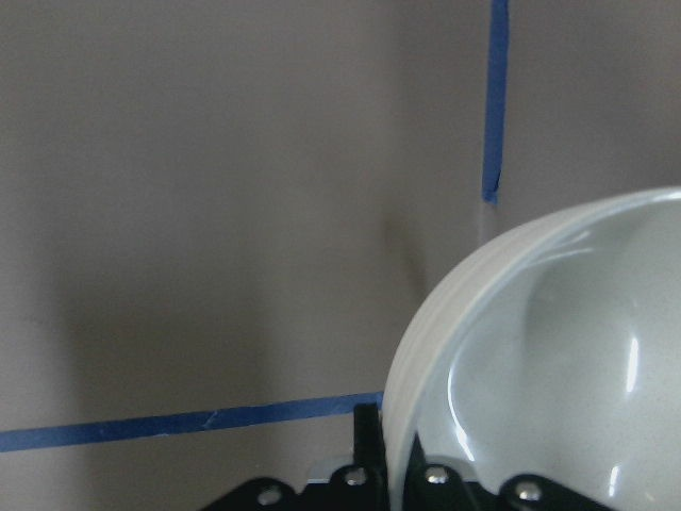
Which is further into the scene, the spot at column 536, row 202 or the spot at column 535, row 435? The spot at column 536, row 202.
The spot at column 292, row 327 — depth? I need it in m. 0.235 m.
farther from camera: the spot at column 442, row 474 or the spot at column 81, row 59? The spot at column 81, row 59.
What depth would a depth sensor at the camera report for the spot at column 531, row 440? I need it in m. 0.200 m.
For the log: distance between the spot at column 531, row 440 and the spot at column 292, row 327? I need it in m. 0.114 m.
Say the depth of the spot at column 56, row 260. I need it in m. 0.211 m.
